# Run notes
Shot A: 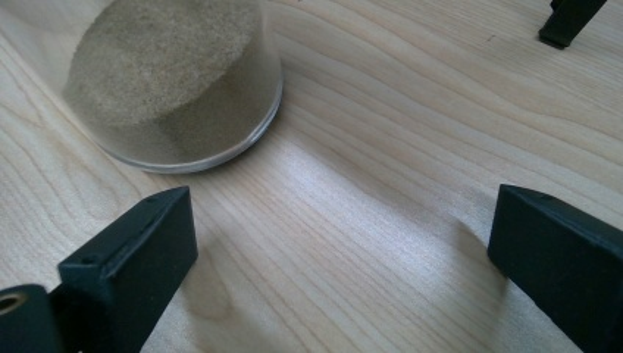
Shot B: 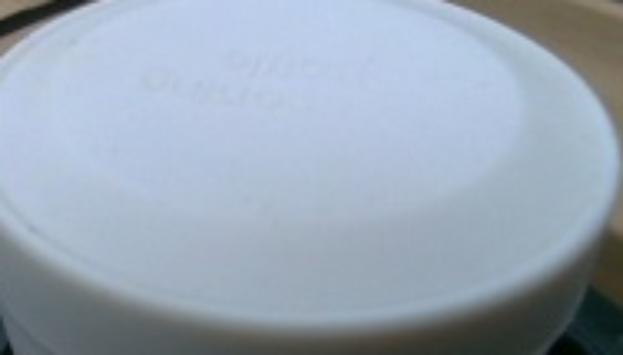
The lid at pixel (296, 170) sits 66mm from the camera.
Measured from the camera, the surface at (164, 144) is 66mm away.
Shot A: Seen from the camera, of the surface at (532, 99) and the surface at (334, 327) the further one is the surface at (532, 99).
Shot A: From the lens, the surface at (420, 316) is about 151mm away.
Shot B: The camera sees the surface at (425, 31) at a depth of 88mm.
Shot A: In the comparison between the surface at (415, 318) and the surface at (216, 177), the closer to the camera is the surface at (415, 318).
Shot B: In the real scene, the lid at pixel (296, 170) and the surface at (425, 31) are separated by 31mm, point to point.
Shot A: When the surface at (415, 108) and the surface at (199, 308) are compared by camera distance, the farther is the surface at (415, 108).
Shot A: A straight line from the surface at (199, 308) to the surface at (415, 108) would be 174mm long.
